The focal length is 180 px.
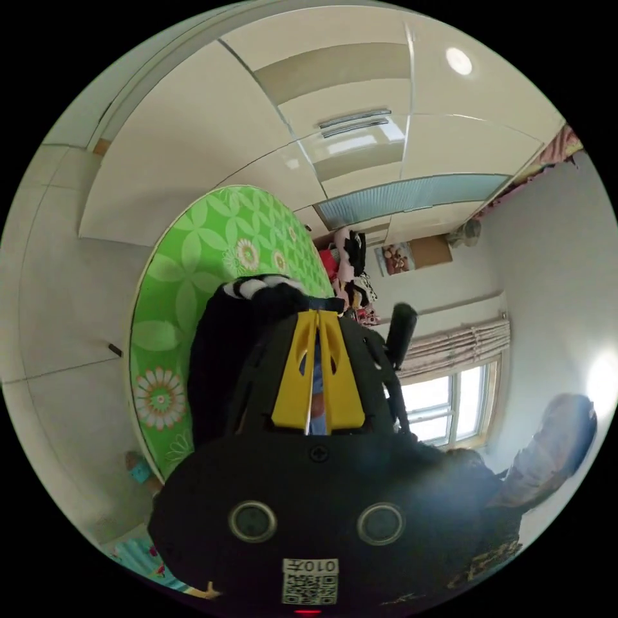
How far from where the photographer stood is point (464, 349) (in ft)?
7.60

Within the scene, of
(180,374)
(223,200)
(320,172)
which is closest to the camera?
(180,374)

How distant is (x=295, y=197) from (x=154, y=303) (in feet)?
3.69

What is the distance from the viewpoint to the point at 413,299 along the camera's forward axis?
9.192 ft

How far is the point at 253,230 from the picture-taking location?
47.2cm

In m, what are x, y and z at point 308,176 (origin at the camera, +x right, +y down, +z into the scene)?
(-0.015, -0.775, 0.828)

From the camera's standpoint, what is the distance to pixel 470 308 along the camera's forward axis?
2.42 metres

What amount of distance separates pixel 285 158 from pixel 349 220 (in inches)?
39.72

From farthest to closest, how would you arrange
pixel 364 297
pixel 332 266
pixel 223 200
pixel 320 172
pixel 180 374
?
pixel 364 297 > pixel 332 266 > pixel 320 172 > pixel 223 200 > pixel 180 374

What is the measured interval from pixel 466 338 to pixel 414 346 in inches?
37.21

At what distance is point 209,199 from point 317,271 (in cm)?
80.5

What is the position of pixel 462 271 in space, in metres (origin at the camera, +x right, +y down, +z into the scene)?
(2.685, -0.782, 2.470)

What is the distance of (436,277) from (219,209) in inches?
131.62

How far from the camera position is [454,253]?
250.1 centimetres

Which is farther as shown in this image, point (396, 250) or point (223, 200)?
point (396, 250)

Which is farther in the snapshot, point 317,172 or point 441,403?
point 441,403

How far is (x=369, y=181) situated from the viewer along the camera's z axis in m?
0.95

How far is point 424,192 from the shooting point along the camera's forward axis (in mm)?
1094

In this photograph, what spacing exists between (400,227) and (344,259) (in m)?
0.92

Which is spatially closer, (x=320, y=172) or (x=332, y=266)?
(x=320, y=172)

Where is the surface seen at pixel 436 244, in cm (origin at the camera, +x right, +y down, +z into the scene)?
(216.9, -121.7, 252.9)

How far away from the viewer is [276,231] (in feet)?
2.02
